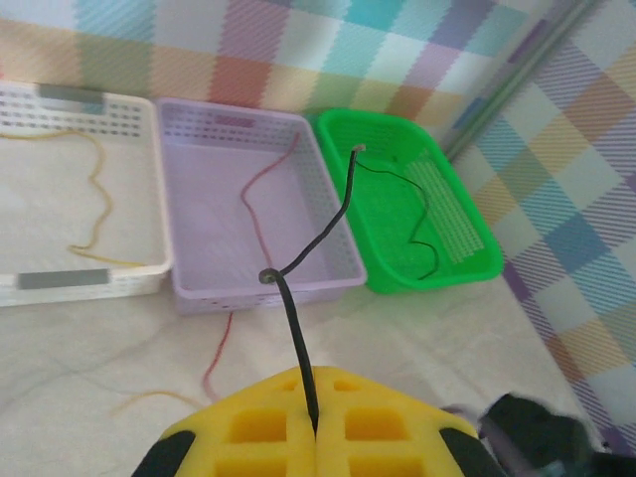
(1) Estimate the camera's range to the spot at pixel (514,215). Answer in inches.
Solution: Its depth is about 33.1 inches.
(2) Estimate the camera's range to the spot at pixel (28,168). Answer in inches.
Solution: Its depth is about 20.6 inches.
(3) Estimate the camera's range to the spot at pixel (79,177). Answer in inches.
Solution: Its depth is about 21.4 inches.
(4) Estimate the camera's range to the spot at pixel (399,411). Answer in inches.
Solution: Its depth is about 2.7 inches.
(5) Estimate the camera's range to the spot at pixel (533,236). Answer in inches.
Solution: Its depth is about 31.7 inches.
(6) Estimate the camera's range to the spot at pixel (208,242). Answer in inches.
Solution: Its depth is about 22.3 inches.
